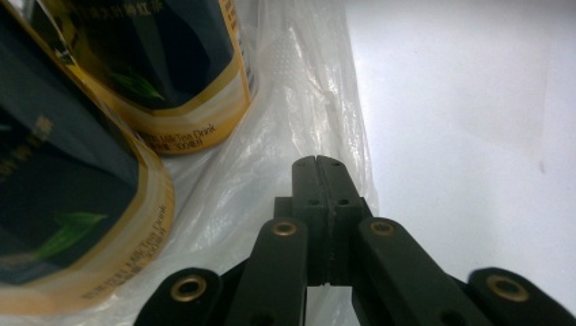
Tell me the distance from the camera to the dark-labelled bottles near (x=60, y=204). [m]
about 0.06 meters
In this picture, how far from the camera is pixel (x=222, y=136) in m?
about 0.10 meters
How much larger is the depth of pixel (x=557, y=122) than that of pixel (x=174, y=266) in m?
about 0.06 meters
